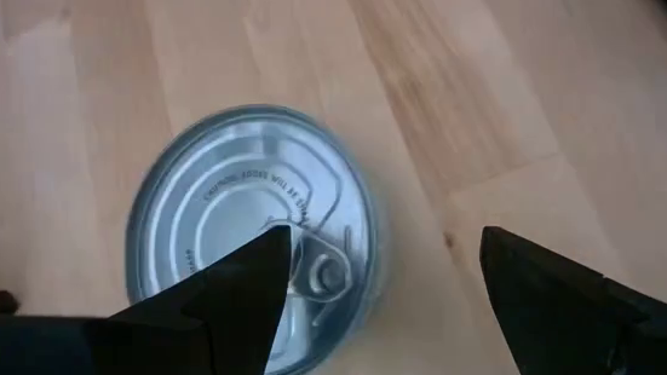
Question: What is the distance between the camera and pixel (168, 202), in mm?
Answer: 127 millimetres.

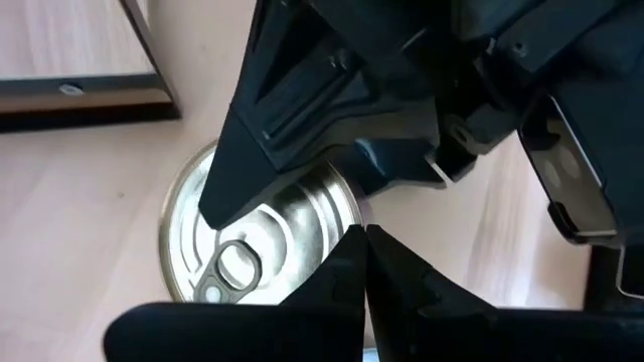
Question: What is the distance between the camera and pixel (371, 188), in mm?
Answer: 157 millimetres.

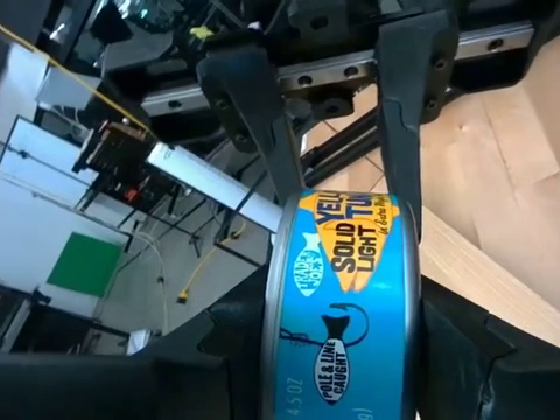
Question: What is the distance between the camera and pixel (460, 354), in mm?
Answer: 68 millimetres.

